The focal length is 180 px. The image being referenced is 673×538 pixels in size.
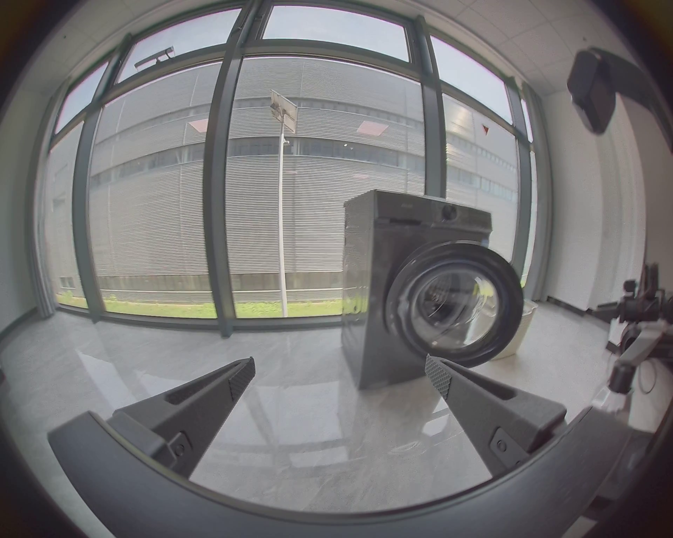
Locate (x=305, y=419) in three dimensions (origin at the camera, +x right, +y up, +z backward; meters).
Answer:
(-0.115, -0.594, -0.583)

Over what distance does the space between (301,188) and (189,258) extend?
877 millimetres

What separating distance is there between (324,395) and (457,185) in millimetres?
1660

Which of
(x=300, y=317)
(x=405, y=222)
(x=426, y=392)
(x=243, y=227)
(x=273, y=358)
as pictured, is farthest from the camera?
(x=300, y=317)

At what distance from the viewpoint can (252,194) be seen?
103.0cm

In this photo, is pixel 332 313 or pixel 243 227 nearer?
pixel 243 227

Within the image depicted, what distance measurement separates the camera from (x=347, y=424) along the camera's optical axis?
0.569m

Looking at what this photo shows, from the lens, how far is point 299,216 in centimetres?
112.0

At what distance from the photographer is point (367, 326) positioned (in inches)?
24.77

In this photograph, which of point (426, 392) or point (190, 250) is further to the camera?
point (190, 250)

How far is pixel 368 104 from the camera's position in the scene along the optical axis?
3.264ft

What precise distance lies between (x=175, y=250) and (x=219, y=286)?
450mm

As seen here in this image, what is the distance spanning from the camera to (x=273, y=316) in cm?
125.0

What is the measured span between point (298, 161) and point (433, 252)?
96.5 cm

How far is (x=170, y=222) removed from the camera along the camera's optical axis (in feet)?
3.068

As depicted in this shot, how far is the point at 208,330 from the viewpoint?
43.35 inches

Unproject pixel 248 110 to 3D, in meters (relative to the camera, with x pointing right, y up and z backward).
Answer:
(-0.558, 1.024, -0.872)

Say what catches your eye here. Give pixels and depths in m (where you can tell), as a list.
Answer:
- stand (634,330)
- washing machine (421,294): 0.628 m
